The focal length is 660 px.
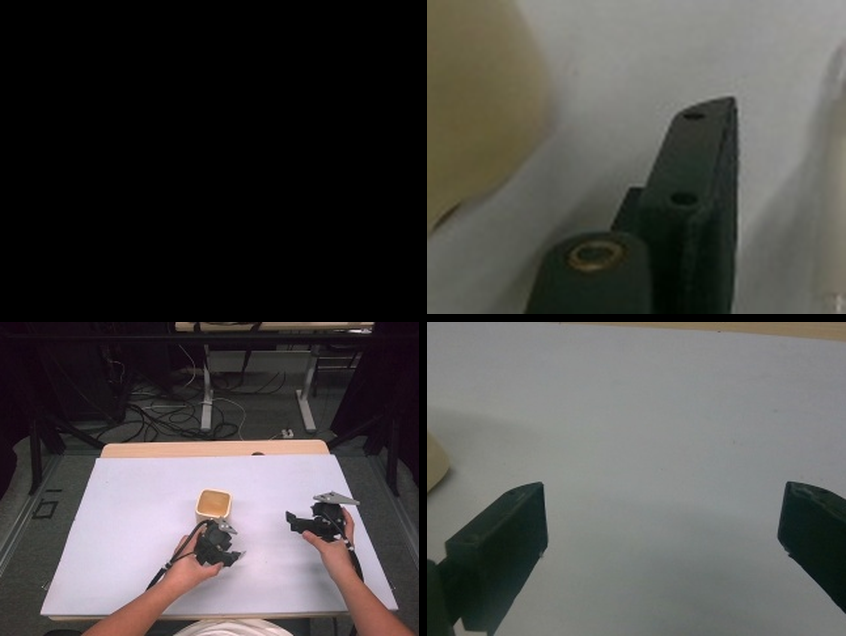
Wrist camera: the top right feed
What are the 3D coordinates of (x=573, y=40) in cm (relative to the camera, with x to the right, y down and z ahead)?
(-1.2, -2.4, 14.3)

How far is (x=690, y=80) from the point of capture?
139mm

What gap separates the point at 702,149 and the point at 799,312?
4.9 centimetres

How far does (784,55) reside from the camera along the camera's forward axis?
5.42 inches

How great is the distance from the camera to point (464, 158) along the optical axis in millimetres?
118

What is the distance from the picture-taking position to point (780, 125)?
0.13 m

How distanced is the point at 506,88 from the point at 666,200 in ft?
0.14

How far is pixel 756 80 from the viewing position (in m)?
0.14

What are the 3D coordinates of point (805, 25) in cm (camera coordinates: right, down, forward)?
(3.7, -2.9, 13.9)

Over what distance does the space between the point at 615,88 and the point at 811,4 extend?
47 mm

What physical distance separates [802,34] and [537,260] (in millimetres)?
71

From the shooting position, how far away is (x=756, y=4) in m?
0.14

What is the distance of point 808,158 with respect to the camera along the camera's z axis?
13.1cm

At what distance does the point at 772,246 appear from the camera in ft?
0.41

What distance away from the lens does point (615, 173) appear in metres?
0.14

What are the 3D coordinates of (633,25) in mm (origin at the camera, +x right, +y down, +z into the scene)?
(0, -28, 143)

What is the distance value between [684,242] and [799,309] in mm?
56
